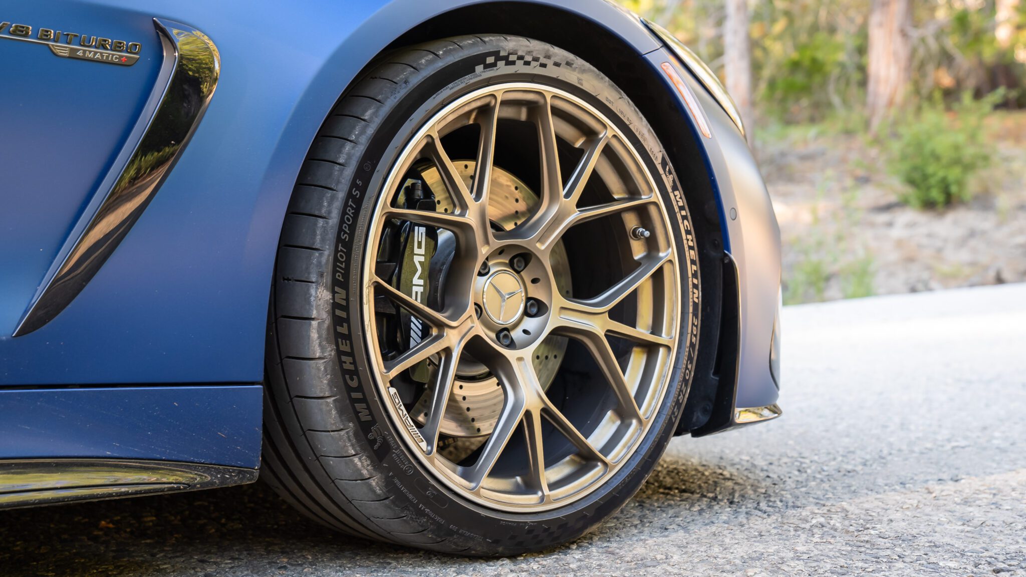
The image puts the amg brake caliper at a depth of 192 centimetres.
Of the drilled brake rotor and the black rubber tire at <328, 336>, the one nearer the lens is the black rubber tire.
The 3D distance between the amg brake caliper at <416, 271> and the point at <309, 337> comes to 30 centimetres.
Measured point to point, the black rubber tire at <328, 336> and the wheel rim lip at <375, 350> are 7 centimetres apart.
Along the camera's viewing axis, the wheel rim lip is 171 centimetres out.
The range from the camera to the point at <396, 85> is 174 centimetres.
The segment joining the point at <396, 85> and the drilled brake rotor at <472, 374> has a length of 51 centimetres.
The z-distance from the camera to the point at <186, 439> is 160 centimetres.
